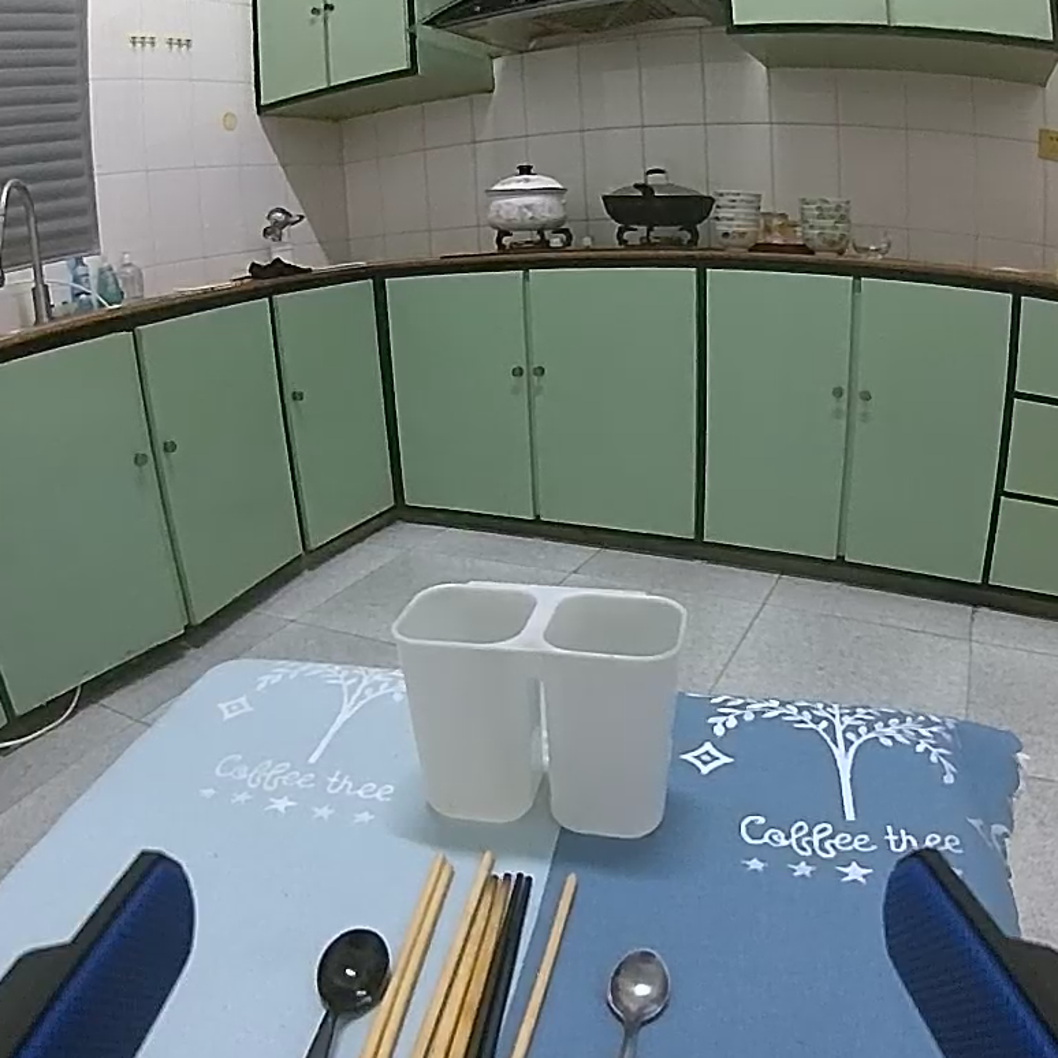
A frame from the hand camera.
[request] Is the measured width of the white two-compartment utensil holder located at (525, 680) below 14 inches? Yes or no?
[reply] yes
[request] Toward the black spoon located at (350, 971): must the white two-compartment utensil holder located at (525, 680) shift left or right in the frame?
[reply] left
[request] Quick one: in the image, is the black spoon located at (350, 971) right of the silver spoon located at (640, 976) or left of it?
[reply] left
[request] is the white two-compartment utensil holder located at (525, 680) down or up from the black spoon located at (350, 971) in the photo? one word answer
[reply] up
[request] If the robot picked up the silver spoon located at (640, 976) and carried it over to the white two-compartment utensil holder located at (525, 680), would it move up or down in the image?
[reply] up
